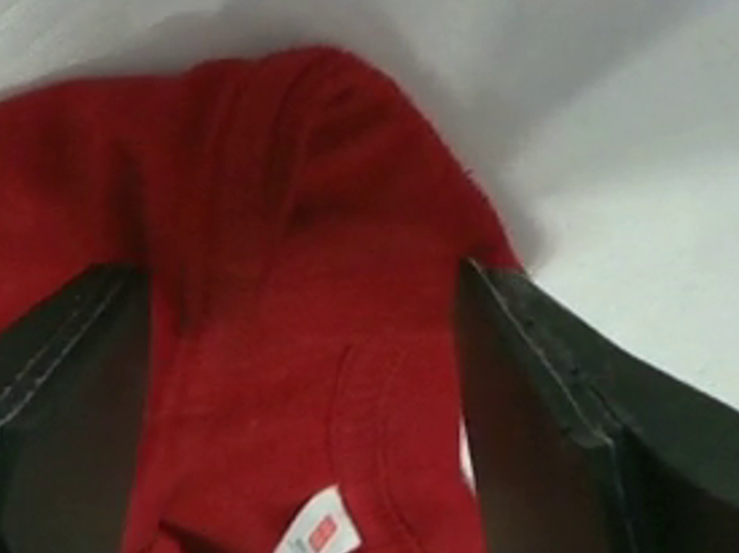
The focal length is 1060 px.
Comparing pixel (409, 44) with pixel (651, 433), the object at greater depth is pixel (409, 44).
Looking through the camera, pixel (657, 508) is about 0.073m away.
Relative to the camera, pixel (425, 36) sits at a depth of 0.135m.
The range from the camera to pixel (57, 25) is 0.123m.
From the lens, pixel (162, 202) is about 0.139m away.
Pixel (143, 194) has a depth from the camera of 0.138m.
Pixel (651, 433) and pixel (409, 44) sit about 0.066m from each other.
